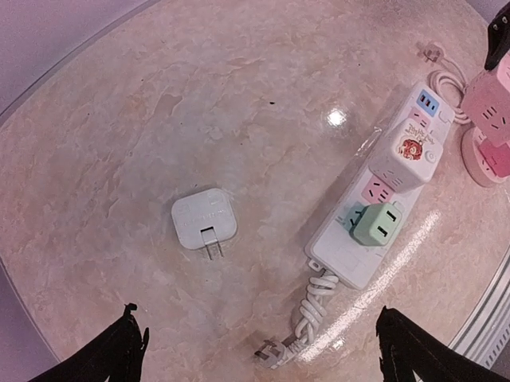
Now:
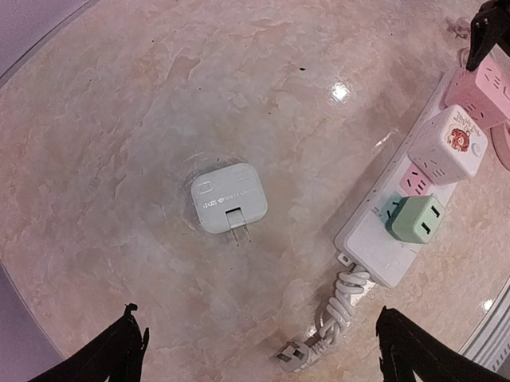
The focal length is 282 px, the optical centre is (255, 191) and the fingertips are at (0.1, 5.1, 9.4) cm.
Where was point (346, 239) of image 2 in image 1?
[312, 246]
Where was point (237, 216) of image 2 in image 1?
[211, 235]
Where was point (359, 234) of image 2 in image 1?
[325, 241]
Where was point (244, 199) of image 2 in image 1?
[216, 220]
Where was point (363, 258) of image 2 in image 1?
[331, 263]
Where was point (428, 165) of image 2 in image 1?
[387, 175]
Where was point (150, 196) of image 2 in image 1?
[137, 217]
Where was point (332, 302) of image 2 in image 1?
[304, 304]
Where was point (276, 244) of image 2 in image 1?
[246, 259]
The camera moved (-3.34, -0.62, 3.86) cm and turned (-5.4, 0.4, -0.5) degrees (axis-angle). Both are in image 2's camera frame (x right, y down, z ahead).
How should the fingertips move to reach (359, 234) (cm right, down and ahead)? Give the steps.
Match in image 1: (325, 241)
Lens distortion: too large to triangulate
Depth by eye ≈ 25.0 cm
Right of the camera ≈ 9.7 cm
Down from the camera ≈ 4.0 cm
From the fingertips = (right, down, depth) − fingertips = (9.7, 4.0, 25.0) − (0.1, 5.1, 9.4) = (9.6, -1.1, 15.6) cm
Is that point where the fingertips would close? no
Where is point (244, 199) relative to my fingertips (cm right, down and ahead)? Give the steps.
Match in image 1: (216, 220)
Lens distortion: small
Without the rotation = (216, 220) rotated by (5.4, -0.4, 0.5) degrees = (214, 193)
Disparity in x = 214 − 244 = -30 px
Pixels from centre = 214 − 255 = -41 px
Depth = (focal length × move right − pixels from centre × move ahead) / disparity = (282 × (-3.34) − (-41) × 3.86) / (-30) = (-941.88 − (-158.26)) / (-30) = -783.62 / (-30) = 26.1 cm
Right of the camera = (x − centre x) × depth / focal length = (244 − 255) × 26.1 / 282 = -1.0 cm
Down from the camera = (y − centre y) × depth / focal length = (199 − 191) × 26.1 / 282 = 0.7 cm
From the fingertips = (right, down, depth) − fingertips = (-1.0, 0.7, 26.1) − (0.1, 5.1, 9.4) = (-1.1, -4.4, 16.7) cm
Is that point where the fingertips would close? no
